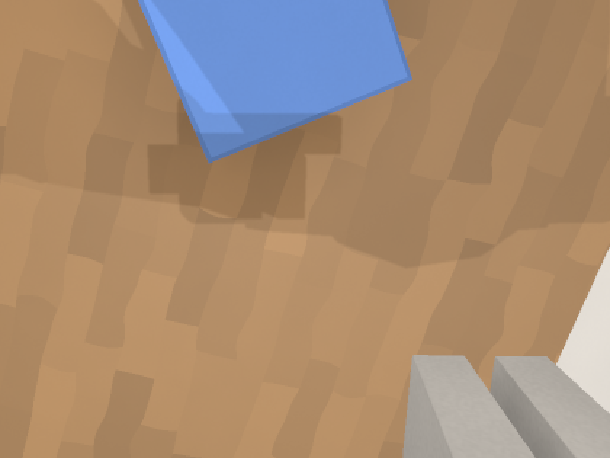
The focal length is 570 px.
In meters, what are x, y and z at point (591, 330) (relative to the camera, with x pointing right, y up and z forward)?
(0.111, -0.039, 0.234)

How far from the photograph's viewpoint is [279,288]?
0.693ft

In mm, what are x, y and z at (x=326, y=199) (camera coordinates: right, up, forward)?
(7, 11, 204)

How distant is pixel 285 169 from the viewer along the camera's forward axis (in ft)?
0.65

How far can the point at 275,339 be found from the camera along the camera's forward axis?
0.22m

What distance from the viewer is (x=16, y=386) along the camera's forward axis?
0.21 meters

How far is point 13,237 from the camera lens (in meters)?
0.19

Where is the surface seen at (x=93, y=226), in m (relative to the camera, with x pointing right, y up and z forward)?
(-0.075, 0.001, 0.195)

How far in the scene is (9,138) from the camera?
0.18m

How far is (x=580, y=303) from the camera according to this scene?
22.9 cm

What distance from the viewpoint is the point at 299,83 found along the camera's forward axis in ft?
0.47

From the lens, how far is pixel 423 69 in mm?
195
